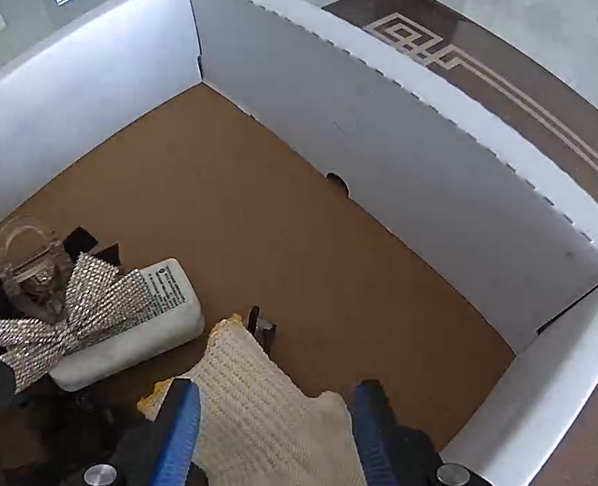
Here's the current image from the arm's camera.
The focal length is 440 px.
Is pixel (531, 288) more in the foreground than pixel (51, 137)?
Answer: Yep.
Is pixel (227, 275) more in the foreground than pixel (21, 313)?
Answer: Nope.
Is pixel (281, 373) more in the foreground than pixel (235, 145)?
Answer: Yep.
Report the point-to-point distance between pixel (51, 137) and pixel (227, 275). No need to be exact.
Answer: 15 centimeters.
